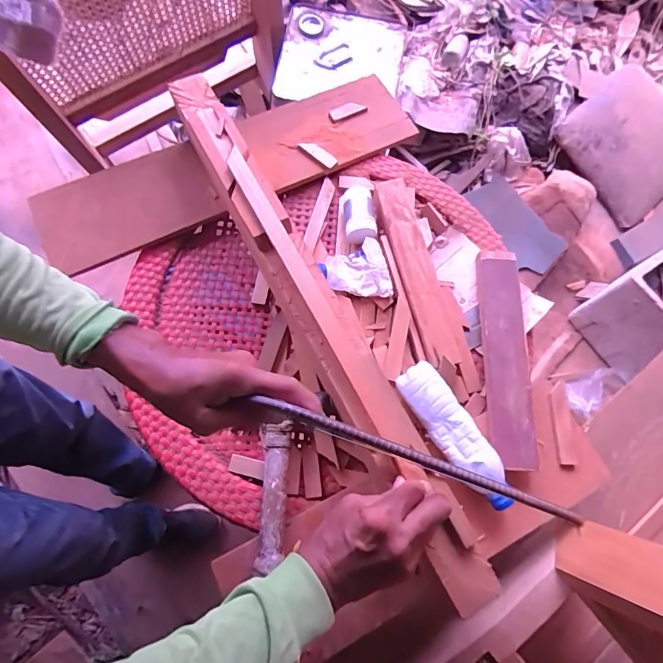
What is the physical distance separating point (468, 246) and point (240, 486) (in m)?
0.492

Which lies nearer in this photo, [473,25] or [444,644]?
[444,644]

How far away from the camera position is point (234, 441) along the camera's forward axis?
56.1cm

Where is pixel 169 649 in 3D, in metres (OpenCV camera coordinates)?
(-0.115, 0.226, 0.293)

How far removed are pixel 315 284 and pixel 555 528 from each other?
0.445 meters

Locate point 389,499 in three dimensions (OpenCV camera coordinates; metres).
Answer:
(0.050, 0.146, 0.360)

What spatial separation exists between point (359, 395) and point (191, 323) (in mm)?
295

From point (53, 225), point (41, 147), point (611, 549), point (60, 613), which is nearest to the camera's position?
point (611, 549)

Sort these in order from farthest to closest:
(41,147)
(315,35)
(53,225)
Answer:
(41,147)
(315,35)
(53,225)

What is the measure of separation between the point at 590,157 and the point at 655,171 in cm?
25.4

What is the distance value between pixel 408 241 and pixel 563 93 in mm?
1280

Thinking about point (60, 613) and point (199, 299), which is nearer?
point (199, 299)

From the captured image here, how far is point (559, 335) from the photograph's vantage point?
1359mm

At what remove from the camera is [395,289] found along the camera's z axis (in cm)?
59.8

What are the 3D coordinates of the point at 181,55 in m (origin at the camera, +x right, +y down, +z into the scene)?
(-0.291, -0.534, 0.800)

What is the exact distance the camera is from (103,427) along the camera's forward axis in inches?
38.18

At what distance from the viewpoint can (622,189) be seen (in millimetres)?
1444

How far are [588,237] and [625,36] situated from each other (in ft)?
2.691

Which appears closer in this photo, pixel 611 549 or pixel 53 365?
pixel 611 549

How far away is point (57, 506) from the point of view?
0.697 metres

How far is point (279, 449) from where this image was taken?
0.519 metres

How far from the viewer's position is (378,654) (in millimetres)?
550

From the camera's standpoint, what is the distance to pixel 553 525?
542 millimetres
